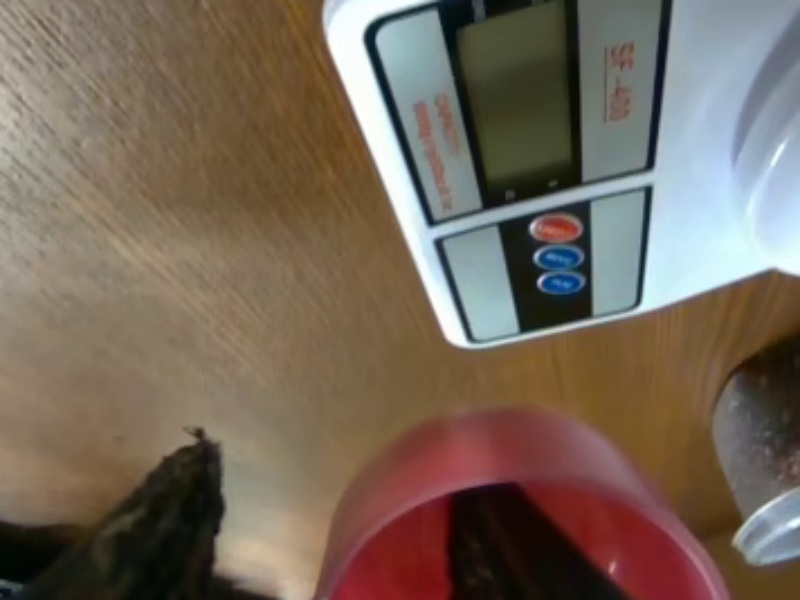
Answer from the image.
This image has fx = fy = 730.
Input: Would the red button near 553,228 be right of centre in a horizontally flipped copy of this image? Answer in JSON.
Output: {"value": "no"}
Input: Does a leftward nudge carry the red button near 553,228 away from the centre or toward the centre of the image? Answer in JSON.
Output: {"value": "toward the centre"}
Input: If the blue MODE button near 558,284 is the target, is a rightward correction in the camera view the wrong move? Answer in JSON.
Output: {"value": "no"}
